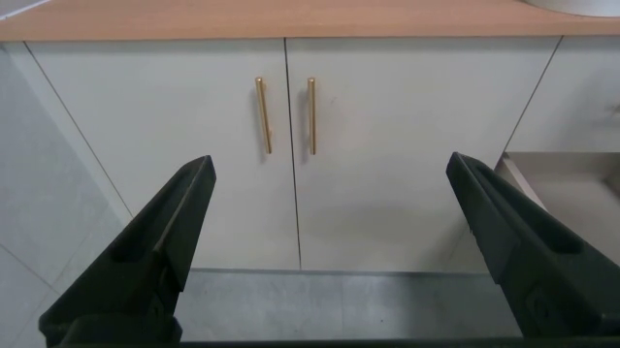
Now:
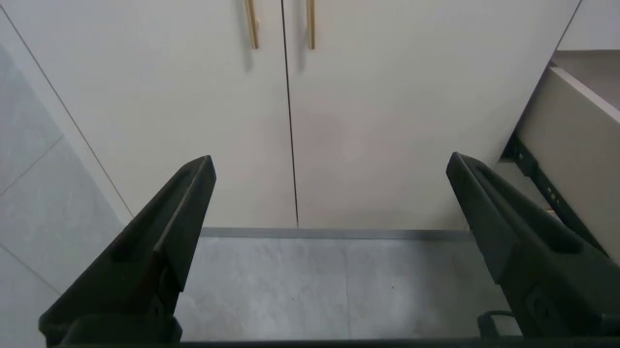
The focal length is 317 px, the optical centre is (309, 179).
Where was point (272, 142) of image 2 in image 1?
[280, 209]
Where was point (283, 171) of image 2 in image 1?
[289, 229]
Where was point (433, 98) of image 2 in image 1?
[410, 180]
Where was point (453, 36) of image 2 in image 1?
[424, 141]
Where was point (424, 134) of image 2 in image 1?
[405, 204]
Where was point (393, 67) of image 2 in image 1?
[377, 160]
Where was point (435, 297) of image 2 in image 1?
[418, 329]
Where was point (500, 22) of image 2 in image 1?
[460, 133]
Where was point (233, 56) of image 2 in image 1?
[250, 153]
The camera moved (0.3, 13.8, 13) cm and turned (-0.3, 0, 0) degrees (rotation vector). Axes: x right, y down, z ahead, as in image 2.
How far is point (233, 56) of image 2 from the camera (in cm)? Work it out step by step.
Same point in image 1: (250, 153)
Lens distortion: small
Corrected for the turn = (250, 153) rotated by (0.3, 0, 0) degrees = (250, 151)
Shift in y = 151 - 56 = 95 px
Pixels from centre = 151 - 179 = -28 px
Depth = (focal length * move down - pixels from centre * move ahead) / shift = (317 * 13.8 - (-28) * 13) / 95 = (4374.6 - (-364)) / 95 = 4738.6 / 95 = 49.9 cm
